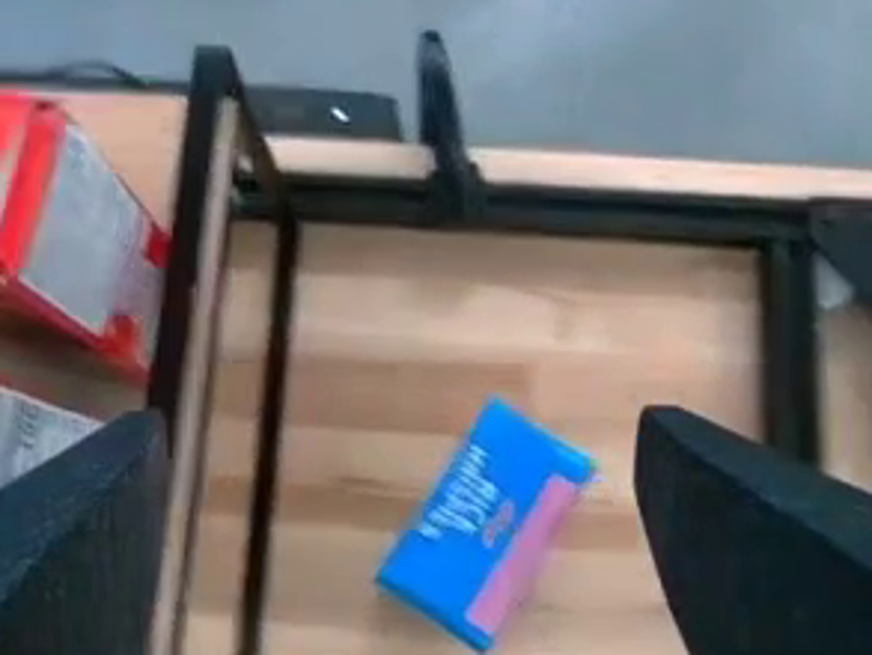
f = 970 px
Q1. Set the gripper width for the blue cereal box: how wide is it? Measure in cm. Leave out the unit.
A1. 4.0

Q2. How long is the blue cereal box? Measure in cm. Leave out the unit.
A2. 6.9

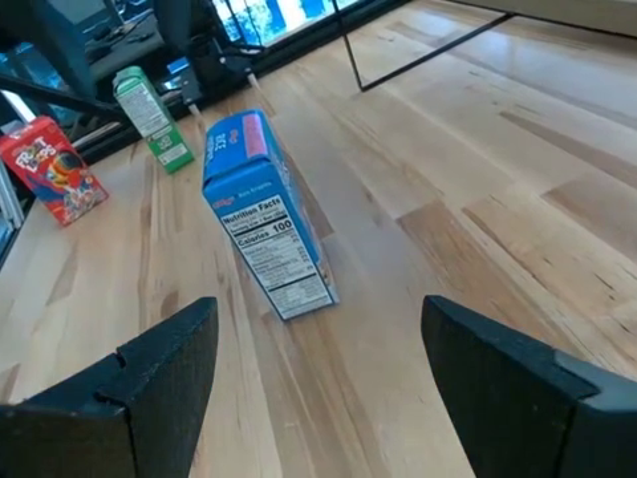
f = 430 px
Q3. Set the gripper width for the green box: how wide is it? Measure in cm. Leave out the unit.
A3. 4.3

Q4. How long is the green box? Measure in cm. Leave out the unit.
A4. 13.5

